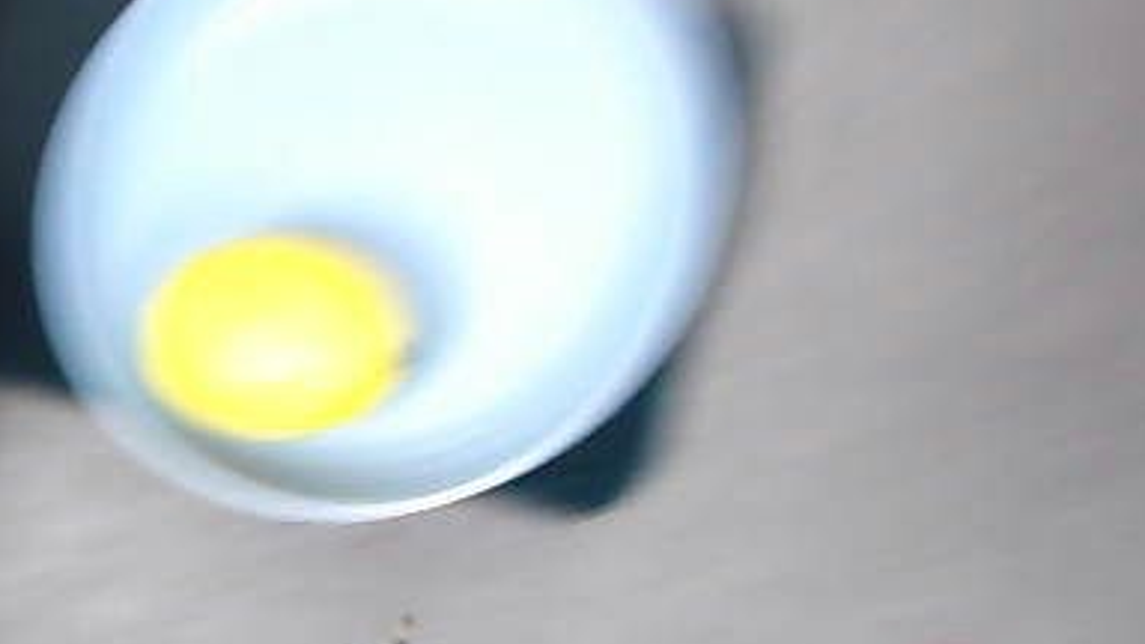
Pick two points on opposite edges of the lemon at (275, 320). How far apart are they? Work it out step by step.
Physical size ≈ 5.7 cm
Opposite edges: (275, 234), (275, 439)
Size in the image = 439 - 234 = 205 px
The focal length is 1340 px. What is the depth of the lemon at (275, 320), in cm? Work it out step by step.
Depth = focal length × physical size / size in the image = 1340 × 5.7 / 205 = 37.3 cm
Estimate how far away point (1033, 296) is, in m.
0.38
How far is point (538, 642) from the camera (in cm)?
38.9
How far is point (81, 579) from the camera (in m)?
0.42
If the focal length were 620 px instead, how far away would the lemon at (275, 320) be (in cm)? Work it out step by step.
Depth = focal length × physical size / size in the image = 620 × 5.7 / 205 = 17.2 cm
